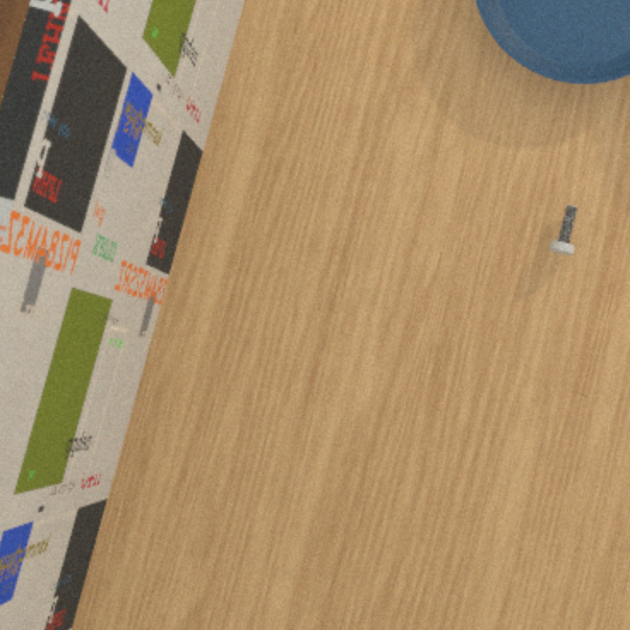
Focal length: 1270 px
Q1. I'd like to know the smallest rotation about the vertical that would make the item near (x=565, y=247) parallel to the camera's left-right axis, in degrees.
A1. 76

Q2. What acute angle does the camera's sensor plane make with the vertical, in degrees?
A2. 84

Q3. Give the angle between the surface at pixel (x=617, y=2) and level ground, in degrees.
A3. 0

